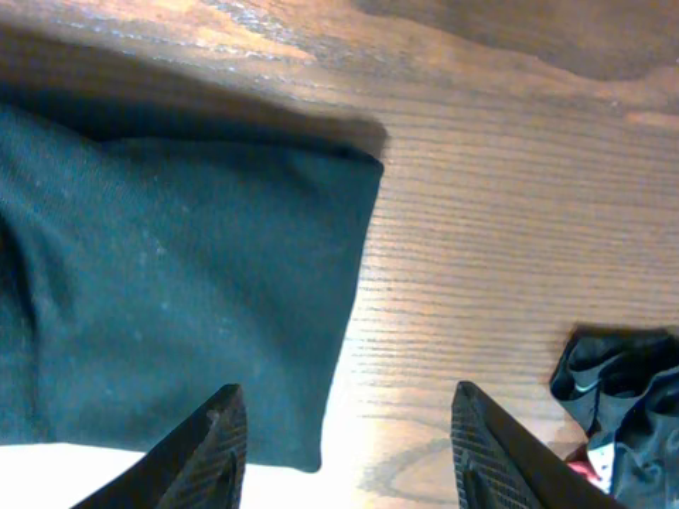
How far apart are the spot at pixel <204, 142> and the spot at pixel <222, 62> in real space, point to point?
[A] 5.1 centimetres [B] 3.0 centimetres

[B]

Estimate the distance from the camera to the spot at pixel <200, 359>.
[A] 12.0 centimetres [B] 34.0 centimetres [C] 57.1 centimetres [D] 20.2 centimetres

[D]

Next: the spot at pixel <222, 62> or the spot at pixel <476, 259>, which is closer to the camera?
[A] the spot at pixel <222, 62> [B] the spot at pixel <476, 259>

[A]

